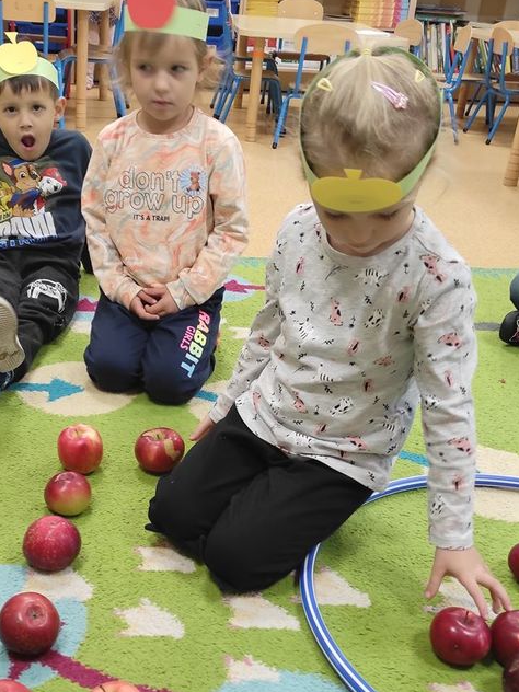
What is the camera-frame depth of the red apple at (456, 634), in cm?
128.0
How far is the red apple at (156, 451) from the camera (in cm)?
171.5
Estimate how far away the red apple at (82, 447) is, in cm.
168.9
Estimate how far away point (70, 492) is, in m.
1.562
